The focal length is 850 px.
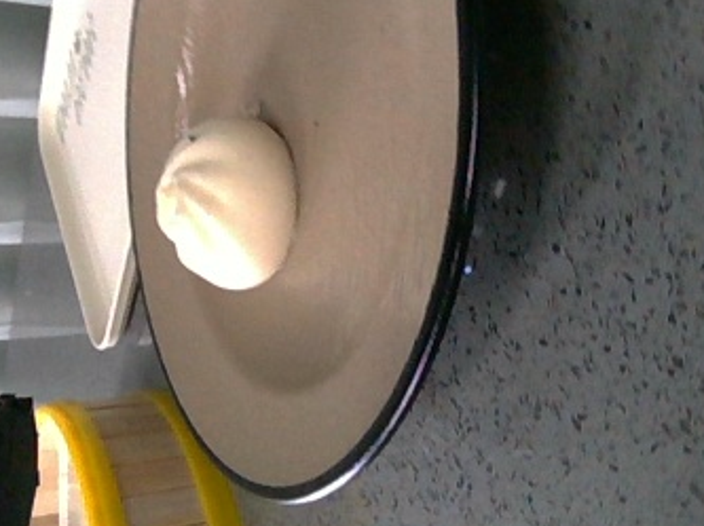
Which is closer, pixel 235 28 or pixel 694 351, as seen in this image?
pixel 694 351

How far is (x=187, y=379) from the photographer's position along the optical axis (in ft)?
0.984

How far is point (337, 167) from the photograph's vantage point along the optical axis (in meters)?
0.253

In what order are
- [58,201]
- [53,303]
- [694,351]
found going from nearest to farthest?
[694,351] < [58,201] < [53,303]

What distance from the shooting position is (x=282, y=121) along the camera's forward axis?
11.00 inches

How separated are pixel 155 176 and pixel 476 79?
20.0cm

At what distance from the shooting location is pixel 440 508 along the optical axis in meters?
0.252

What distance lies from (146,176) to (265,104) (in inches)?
2.91

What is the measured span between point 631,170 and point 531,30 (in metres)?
0.046

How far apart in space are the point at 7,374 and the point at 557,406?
2.737ft

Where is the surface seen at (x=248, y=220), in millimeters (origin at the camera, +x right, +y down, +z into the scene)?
(-33, -13, 262)

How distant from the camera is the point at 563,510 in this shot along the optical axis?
0.208 meters

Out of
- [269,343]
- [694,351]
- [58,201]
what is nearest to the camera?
[694,351]

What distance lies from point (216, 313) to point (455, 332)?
0.098 m

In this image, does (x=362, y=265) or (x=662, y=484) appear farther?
(x=362, y=265)

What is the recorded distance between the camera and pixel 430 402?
253 mm

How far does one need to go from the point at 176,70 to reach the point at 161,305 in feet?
0.303

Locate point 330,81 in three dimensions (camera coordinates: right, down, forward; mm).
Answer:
(-7, -55, 253)

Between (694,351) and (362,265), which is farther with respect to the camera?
(362,265)

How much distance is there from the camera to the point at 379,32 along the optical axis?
0.228 m

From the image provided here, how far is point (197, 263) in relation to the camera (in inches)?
10.79

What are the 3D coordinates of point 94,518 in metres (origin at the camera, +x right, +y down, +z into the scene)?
(-0.110, 0.109, 0.353)

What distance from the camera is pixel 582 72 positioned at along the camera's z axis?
0.638 ft
